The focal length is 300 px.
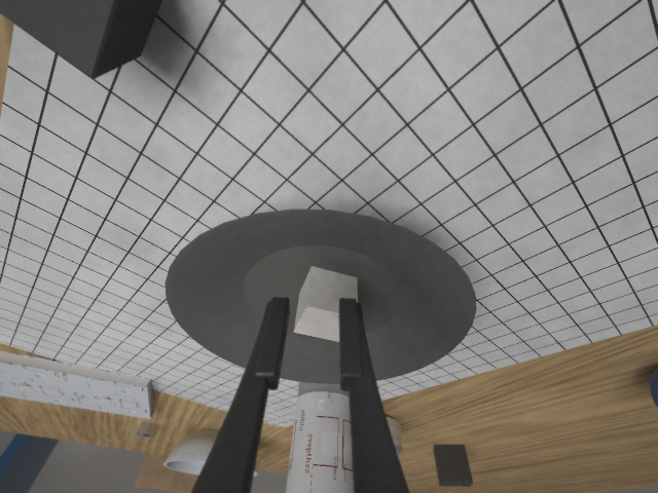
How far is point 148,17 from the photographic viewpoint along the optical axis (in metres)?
0.092

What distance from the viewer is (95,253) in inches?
7.11

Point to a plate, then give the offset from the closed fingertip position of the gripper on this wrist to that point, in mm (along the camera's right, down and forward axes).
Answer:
(279,262), offset (-23, -14, 52)

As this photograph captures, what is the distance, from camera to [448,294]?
16.3cm

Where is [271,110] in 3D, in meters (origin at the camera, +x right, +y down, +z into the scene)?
(-0.022, -0.053, 0.116)

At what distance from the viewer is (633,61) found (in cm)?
9.9

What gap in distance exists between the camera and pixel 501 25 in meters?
0.094

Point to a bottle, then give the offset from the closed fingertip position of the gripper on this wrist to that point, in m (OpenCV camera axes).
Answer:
(321, 441), offset (-0.001, 0.141, 0.131)

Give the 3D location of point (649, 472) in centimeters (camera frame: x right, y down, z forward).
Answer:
(54.9, 38.8, 51.0)

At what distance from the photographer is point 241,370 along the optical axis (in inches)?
11.48

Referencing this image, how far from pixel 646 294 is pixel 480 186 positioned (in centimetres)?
14.4

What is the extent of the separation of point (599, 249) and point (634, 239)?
15mm

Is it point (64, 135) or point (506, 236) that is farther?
point (506, 236)

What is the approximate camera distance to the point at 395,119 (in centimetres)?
11.6

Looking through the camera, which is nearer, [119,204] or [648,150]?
[648,150]

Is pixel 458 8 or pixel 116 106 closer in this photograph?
pixel 458 8

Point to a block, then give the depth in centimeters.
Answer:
[323, 303], 15.7 centimeters

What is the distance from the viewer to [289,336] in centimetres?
23.0

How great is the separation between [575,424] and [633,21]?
437 mm

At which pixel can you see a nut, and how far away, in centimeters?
[148,429], 43.9 centimeters

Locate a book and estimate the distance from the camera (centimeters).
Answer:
(75, 385), 31.6 centimeters

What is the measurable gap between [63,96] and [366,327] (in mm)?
203
